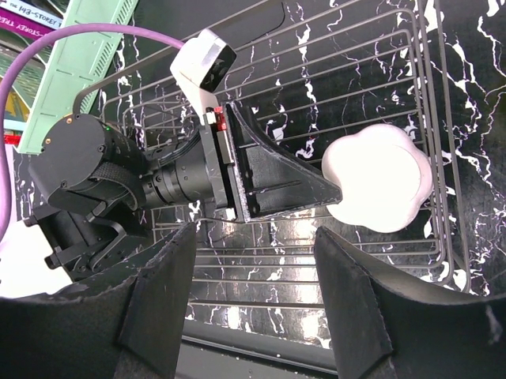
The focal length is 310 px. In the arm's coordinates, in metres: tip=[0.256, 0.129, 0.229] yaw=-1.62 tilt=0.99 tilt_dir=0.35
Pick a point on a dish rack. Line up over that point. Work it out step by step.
Dish rack: pixel (343, 69)
Going straight down, the gripper lands at: (357, 211)
Gap right in the image ≈ -0.012 m
Gap up in the image ≈ 0.156 m
Image right, in the arm's axes = (cos(yaw), sin(yaw)) = (cos(-1.62), sin(-1.62)) = (-0.049, -0.999)
Image up, in the arm's axes = (-sin(yaw), cos(yaw)) = (0.999, -0.049)
Move = gap right × image right + gap up × image up = -0.012 × (-0.049, -0.999) + 0.156 × (0.999, -0.049) = (0.156, 0.004) m
Goal = tip + move = (0.256, 0.129) + (0.156, 0.004) = (0.412, 0.133) m
Length of the move = √(0.156² + 0.004²) = 0.156 m
Already lined up (within 0.02 m)? 0.156 ≥ 0.02, so no
